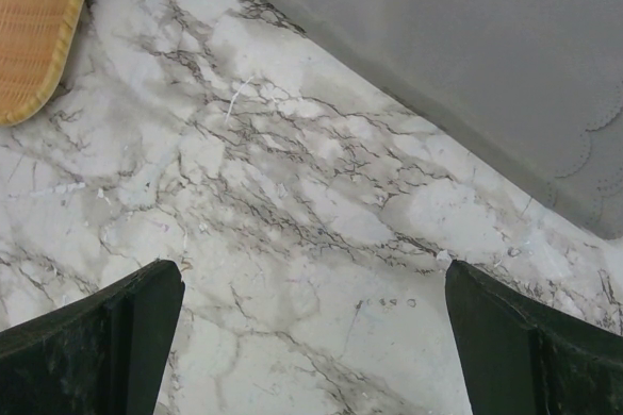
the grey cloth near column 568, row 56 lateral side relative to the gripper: right
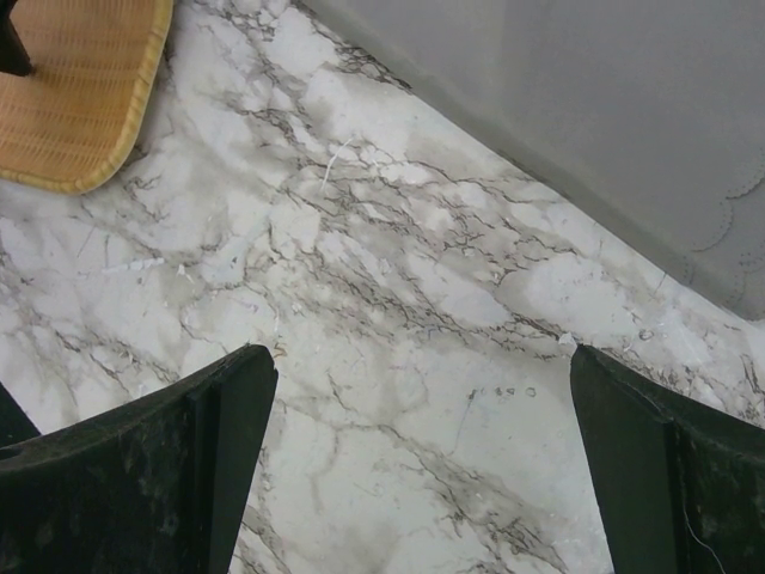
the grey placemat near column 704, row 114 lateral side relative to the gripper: right
